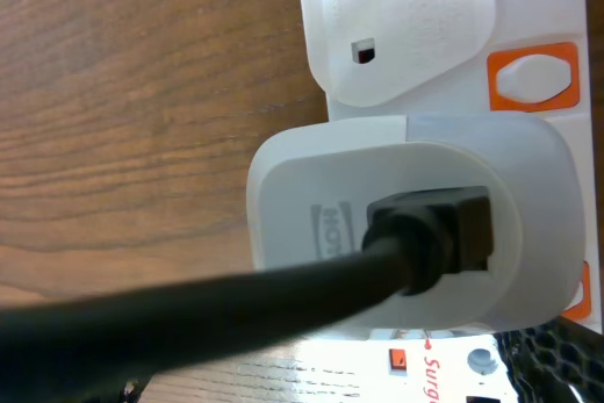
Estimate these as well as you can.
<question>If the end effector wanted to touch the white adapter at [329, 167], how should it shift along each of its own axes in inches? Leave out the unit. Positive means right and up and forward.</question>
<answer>(0.2, 1.8, 0.0)</answer>
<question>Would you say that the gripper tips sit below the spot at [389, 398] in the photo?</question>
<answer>no</answer>
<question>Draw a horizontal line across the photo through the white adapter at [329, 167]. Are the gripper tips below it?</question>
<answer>yes</answer>
